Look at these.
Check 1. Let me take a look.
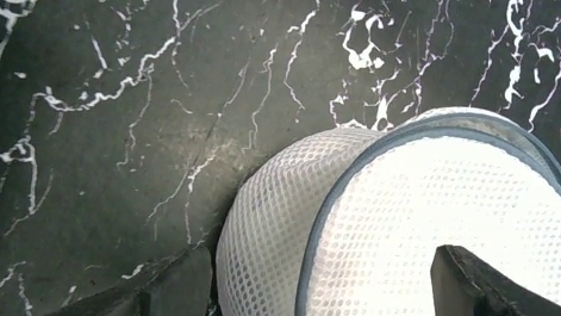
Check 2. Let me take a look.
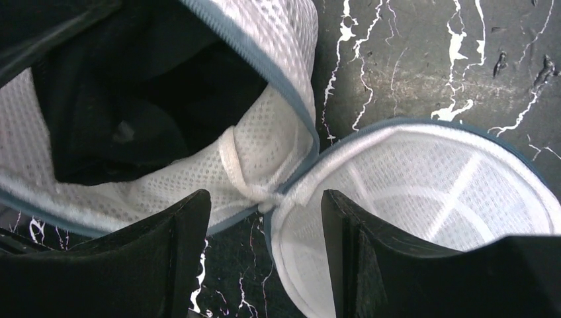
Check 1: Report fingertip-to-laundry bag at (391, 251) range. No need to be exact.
I'd put it at 7 centimeters.
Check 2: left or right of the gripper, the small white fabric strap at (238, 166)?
Left, no doubt.
